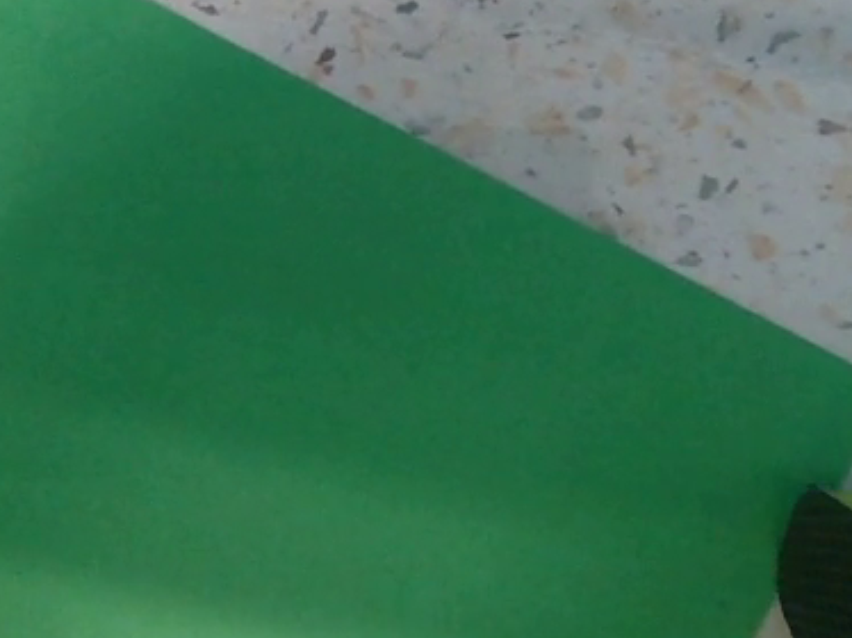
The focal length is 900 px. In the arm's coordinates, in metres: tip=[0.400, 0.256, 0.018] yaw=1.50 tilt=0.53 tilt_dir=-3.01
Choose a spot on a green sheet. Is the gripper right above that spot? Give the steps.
Green sheet: at (283, 436)
Spot straight below the gripper: (356, 520)
Offset right in the image ≈ -0.009 m
Offset up in the image ≈ 0.009 m
Image right, in the arm's axes = (cos(yaw), sin(yaw)) = (cos(1.50), sin(1.50)) = (0.071, 0.997)
Image up, in the arm's axes = (-sin(yaw), cos(yaw)) = (-0.997, 0.071)
Move = offset right × image right + offset up × image up = -0.009 × (0.071, 0.997) + 0.009 × (-0.997, 0.071) = (-0.010, -0.008) m
New position = tip + move = (0.400, 0.256) + (-0.010, -0.008) = (0.390, 0.248) m
Distance to move = √((-0.010)² + (-0.008)²) = 0.013 m
Lined up (within 0.02 m)? 0.013 < 0.02, so yes
